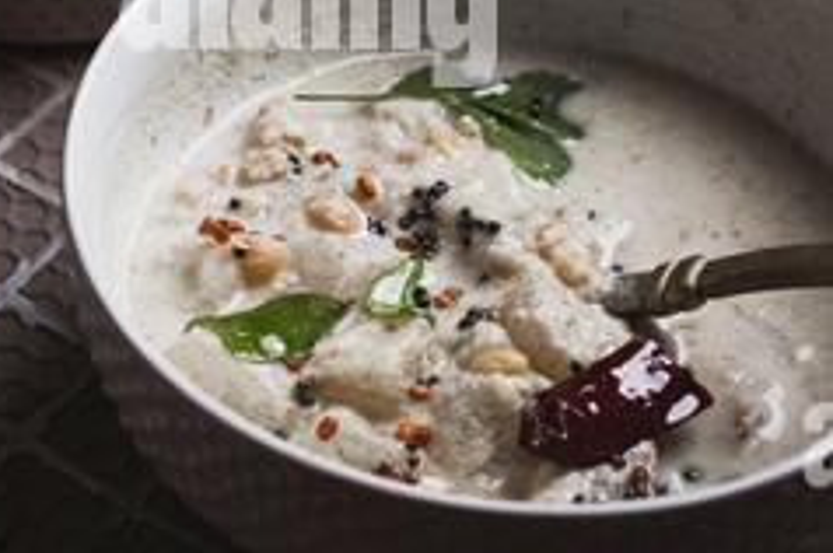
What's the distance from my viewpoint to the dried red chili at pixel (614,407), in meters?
0.849m.

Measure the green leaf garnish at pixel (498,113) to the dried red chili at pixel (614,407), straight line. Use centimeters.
9.8cm.

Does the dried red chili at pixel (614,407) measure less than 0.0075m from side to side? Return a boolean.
False

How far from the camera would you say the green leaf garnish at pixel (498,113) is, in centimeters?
92.8cm.

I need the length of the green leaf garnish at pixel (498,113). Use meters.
0.059m.

